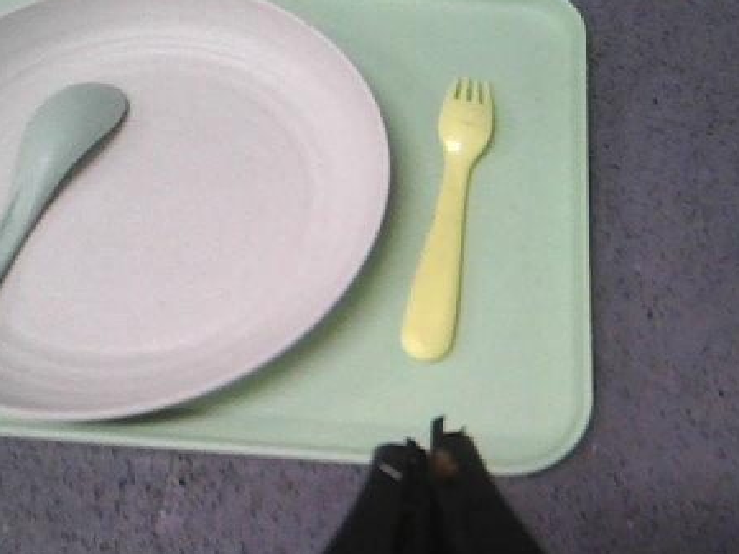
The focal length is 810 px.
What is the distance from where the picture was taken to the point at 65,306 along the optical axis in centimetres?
35.0

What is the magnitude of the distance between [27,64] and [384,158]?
0.601ft

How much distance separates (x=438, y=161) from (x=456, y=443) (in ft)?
0.933

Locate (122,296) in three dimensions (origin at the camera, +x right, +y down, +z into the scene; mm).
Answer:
(-105, 8, 352)

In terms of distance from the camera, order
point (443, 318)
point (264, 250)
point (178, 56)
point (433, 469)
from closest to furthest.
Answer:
1. point (433, 469)
2. point (443, 318)
3. point (264, 250)
4. point (178, 56)

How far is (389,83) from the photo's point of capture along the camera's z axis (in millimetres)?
410

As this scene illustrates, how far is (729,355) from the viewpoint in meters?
0.335

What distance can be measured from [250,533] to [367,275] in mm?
117

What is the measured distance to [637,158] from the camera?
0.388 meters

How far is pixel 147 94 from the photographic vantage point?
15.99 inches

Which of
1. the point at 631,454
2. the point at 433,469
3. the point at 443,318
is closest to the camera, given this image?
the point at 433,469

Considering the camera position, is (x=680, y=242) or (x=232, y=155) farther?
(x=232, y=155)

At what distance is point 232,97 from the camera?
1.327 feet

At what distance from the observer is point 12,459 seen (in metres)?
0.322

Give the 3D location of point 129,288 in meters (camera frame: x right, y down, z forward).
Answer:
(-0.102, 0.005, 0.353)

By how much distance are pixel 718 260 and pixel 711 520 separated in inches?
4.62

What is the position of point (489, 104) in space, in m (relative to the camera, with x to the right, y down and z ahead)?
(0.059, -0.085, 0.397)

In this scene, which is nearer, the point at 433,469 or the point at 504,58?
the point at 433,469

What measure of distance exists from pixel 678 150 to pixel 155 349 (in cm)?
26.0

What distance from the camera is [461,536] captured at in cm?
8.5

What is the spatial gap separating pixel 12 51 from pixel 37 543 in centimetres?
22.8

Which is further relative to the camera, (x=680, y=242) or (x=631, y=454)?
(x=680, y=242)

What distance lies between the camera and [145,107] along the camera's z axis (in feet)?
1.319
